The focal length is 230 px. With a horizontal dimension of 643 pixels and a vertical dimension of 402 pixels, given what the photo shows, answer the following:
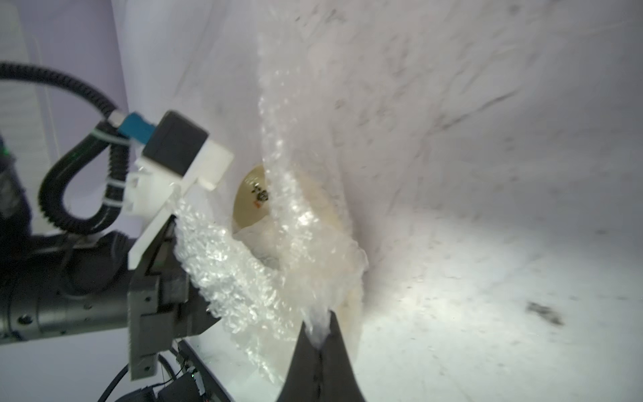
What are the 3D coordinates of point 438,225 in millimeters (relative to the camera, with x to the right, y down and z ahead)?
(69, 14, 128)

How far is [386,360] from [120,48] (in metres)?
0.715

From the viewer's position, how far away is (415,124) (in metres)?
0.129

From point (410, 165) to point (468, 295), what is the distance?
74mm

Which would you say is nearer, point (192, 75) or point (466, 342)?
point (466, 342)

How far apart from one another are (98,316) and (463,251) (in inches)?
8.76

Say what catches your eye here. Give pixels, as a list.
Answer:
- bubble wrap (288, 244)
- plate (251, 202)

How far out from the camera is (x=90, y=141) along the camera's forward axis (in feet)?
0.457

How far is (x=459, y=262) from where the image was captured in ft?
0.406

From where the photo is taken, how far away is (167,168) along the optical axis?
14.2 centimetres

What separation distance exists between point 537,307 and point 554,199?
0.156ft

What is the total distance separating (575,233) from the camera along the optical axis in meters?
0.094

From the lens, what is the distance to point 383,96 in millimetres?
138

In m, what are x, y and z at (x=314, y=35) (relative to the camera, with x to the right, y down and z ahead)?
(-0.002, -0.111, 0.165)

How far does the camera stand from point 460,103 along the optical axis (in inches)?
4.48

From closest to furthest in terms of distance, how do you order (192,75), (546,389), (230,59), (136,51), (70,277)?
(546,389), (70,277), (230,59), (192,75), (136,51)

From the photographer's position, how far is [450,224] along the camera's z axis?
124 millimetres

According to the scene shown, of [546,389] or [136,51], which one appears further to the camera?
[136,51]
